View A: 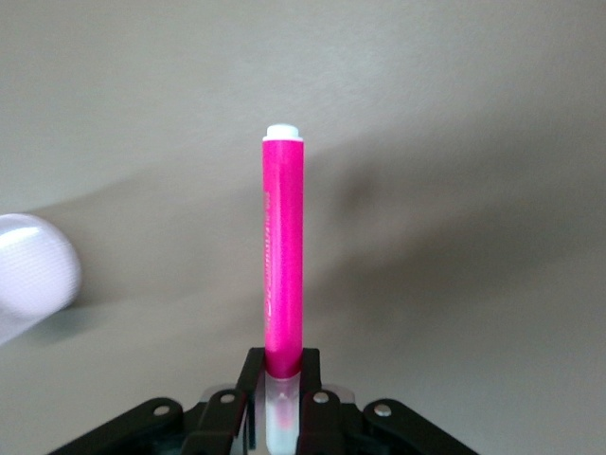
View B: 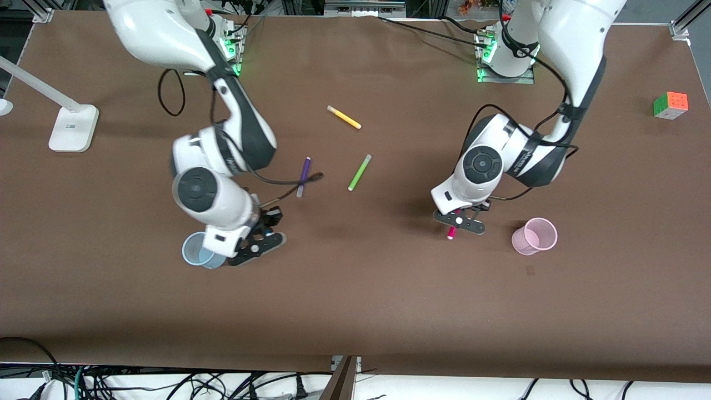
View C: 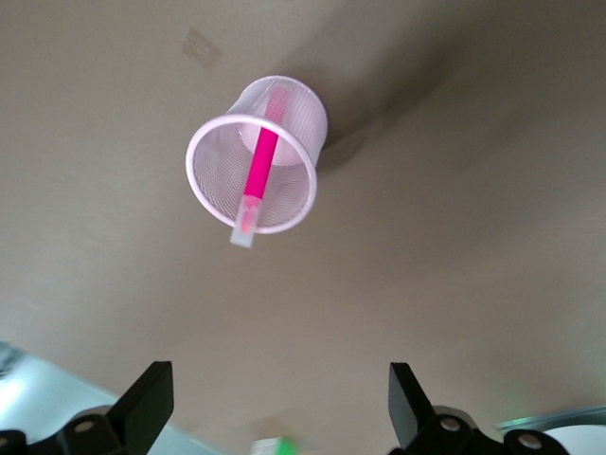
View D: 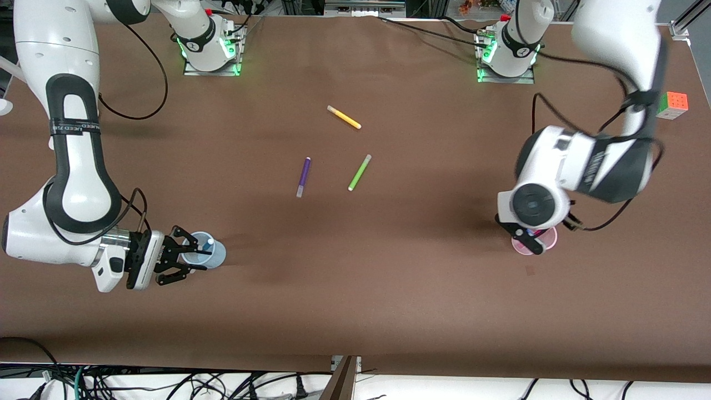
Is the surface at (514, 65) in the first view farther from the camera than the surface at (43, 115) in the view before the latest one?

no

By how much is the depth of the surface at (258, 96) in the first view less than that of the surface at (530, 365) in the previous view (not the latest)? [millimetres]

255 millimeters

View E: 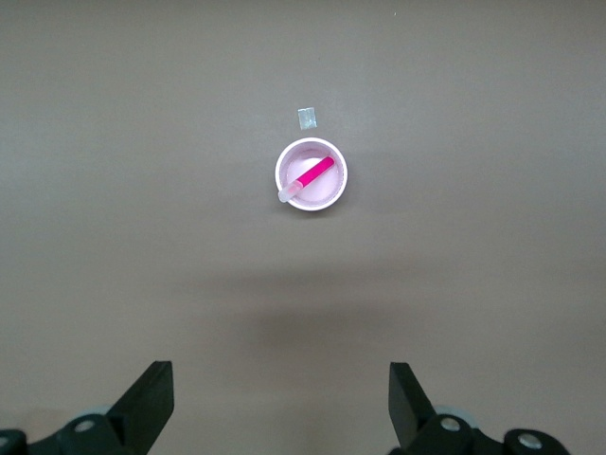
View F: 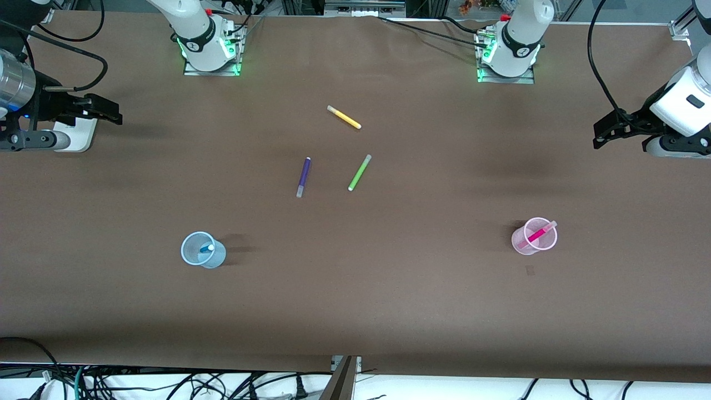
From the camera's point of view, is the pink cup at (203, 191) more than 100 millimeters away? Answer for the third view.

yes

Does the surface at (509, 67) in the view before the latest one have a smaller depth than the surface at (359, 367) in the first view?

no

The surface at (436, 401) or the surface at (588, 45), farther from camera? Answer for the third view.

the surface at (436, 401)

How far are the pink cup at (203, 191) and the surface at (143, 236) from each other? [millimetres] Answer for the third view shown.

around 226 millimeters

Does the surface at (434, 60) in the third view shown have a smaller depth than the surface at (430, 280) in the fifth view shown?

yes

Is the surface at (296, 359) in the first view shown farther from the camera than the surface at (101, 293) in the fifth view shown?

no

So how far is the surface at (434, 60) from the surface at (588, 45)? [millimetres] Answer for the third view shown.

around 97 millimeters

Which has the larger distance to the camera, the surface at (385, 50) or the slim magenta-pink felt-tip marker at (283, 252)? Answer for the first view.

the surface at (385, 50)

